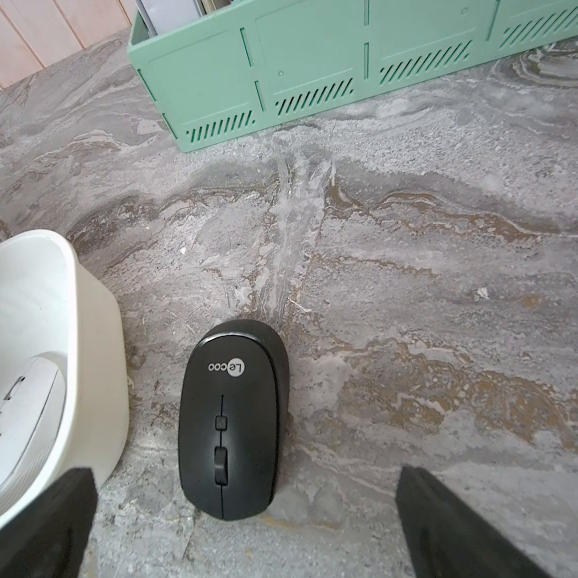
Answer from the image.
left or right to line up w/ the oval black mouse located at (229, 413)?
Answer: left
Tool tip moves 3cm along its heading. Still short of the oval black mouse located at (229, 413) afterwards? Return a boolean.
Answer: true
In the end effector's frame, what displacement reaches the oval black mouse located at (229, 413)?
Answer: 1.1cm to the left, then 4.2cm down, then 6.7cm forward
